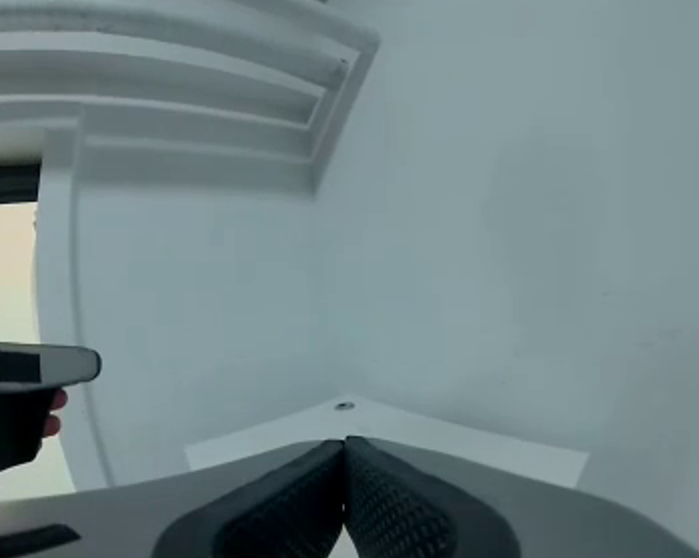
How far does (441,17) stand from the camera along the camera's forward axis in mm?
725

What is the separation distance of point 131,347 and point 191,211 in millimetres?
509

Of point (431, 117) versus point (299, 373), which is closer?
point (431, 117)

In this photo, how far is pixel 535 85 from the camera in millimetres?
561

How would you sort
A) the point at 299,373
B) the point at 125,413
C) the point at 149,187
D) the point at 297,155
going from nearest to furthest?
1. the point at 125,413
2. the point at 149,187
3. the point at 299,373
4. the point at 297,155

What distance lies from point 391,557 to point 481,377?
75.8cm

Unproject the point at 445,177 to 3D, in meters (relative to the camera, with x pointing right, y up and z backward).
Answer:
(0.261, 0.280, -0.786)

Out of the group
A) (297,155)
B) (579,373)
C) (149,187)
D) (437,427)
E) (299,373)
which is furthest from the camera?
(297,155)

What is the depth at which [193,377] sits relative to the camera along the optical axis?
941 millimetres

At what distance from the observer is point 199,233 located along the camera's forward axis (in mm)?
1018

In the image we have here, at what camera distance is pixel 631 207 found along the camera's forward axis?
445 mm

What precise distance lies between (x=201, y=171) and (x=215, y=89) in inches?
14.66

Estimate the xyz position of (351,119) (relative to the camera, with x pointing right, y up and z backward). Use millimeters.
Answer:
(7, 612, -1086)

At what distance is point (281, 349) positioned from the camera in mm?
1147

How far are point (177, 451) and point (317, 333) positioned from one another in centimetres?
69.2

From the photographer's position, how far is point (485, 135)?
680 millimetres

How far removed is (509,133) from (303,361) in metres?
1.049

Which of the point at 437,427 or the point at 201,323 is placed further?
the point at 201,323

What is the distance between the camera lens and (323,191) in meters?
1.262

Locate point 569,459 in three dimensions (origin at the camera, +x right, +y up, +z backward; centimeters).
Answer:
(42.3, -34.4, -45.2)

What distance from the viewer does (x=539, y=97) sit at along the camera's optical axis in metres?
0.561

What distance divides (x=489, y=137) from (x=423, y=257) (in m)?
0.369

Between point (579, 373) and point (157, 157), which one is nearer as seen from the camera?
point (579, 373)
